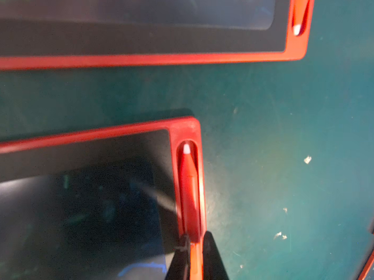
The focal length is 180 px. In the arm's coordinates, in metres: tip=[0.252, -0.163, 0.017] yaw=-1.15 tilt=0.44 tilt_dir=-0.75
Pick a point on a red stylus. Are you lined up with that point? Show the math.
Red stylus: at (188, 188)
Spot straight below the gripper: (196, 236)
Offset right in the image ≈ -0.005 m
Offset up in the image ≈ 0.030 m
Image right, in the arm's axes = (cos(yaw), sin(yaw)) = (cos(-1.15), sin(-1.15)) = (0.408, -0.913)
Image up, in the arm's axes = (-sin(yaw), cos(yaw)) = (0.913, 0.408)
Move = offset right × image right + offset up × image up = -0.005 × (0.408, -0.913) + 0.030 × (0.913, 0.408) = (0.025, 0.017) m
New position = tip + move = (0.252, -0.163) + (0.025, 0.017) = (0.277, -0.146) m
Distance to move = √(0.025² + 0.017²) = 0.030 m
Lined up (within 0.02 m)? 0.030 ≥ 0.02, so no
